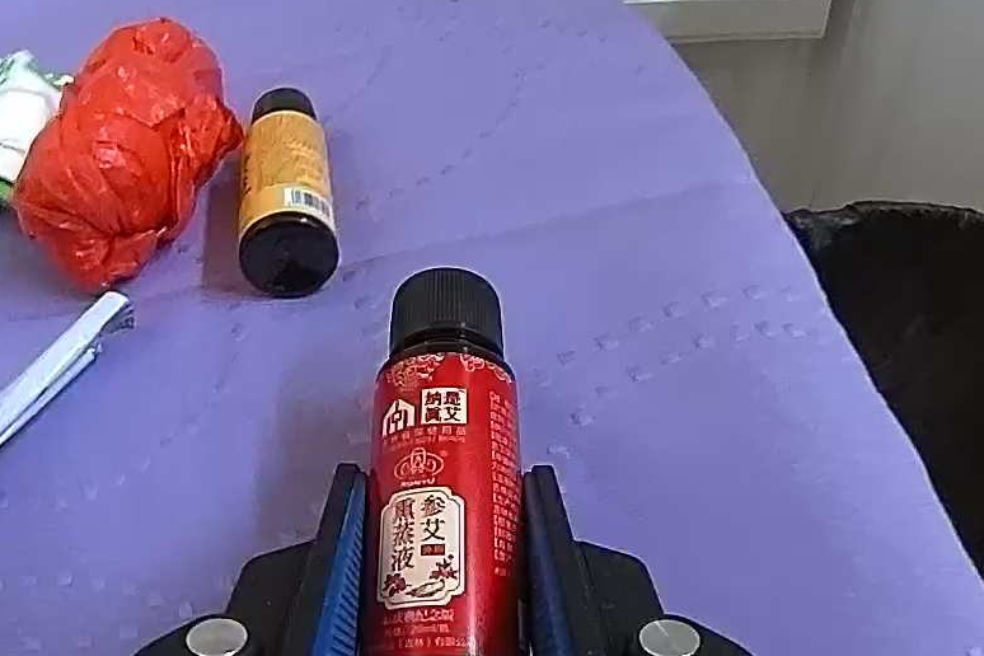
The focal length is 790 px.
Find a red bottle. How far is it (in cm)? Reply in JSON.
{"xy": [441, 610], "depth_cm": 9.5}
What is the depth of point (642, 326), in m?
0.17
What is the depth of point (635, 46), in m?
0.26
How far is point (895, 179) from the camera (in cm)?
67.1
